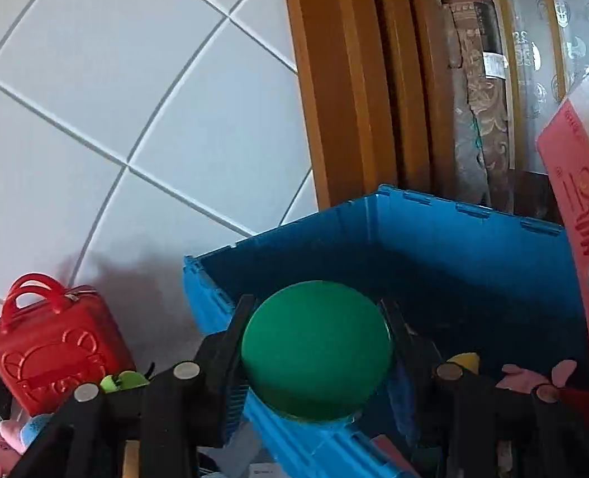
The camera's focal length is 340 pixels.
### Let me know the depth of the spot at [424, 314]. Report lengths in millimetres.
600 millimetres.

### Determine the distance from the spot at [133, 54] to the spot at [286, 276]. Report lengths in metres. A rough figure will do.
That's roughly 0.56 metres.

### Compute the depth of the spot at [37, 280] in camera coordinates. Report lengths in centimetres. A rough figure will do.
54 centimetres or so.

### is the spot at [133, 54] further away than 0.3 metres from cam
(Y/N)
Y.

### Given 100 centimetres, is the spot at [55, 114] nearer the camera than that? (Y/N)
Y.

